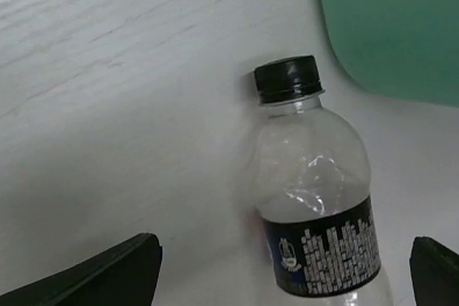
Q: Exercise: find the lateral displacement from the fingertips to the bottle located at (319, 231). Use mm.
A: 15 millimetres right
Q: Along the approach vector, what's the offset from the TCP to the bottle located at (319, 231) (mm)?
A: 39 millimetres
